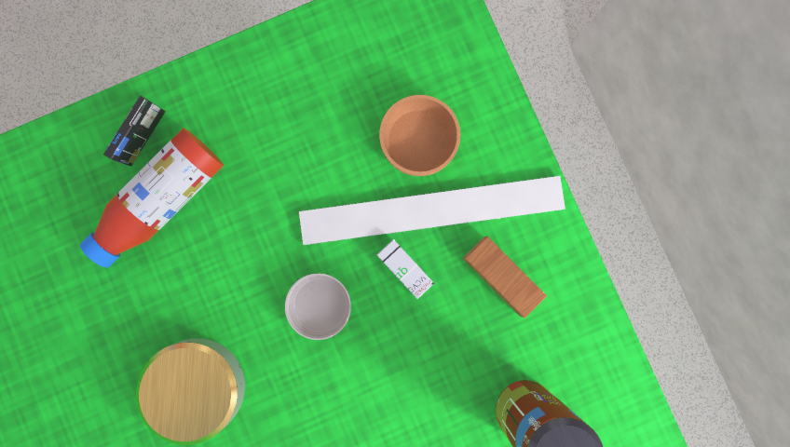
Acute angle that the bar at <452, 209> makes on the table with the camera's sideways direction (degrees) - 8 deg
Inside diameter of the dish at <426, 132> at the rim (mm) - 64 millimeters
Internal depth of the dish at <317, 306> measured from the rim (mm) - 17 millimeters
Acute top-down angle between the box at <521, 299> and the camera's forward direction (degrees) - 43 deg
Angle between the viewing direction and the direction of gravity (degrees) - 3 deg
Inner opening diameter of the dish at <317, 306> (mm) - 55 millimeters
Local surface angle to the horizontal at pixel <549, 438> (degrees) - 1 deg
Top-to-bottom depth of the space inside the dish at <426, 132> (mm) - 25 millimeters
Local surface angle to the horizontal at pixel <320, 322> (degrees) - 0 deg
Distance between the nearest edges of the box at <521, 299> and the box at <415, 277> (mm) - 34 millimeters
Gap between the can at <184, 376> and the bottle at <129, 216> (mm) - 86 millimeters
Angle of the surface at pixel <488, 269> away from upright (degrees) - 90 deg
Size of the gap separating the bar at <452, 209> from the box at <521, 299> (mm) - 15 millimeters
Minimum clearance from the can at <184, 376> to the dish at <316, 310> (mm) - 59 millimeters
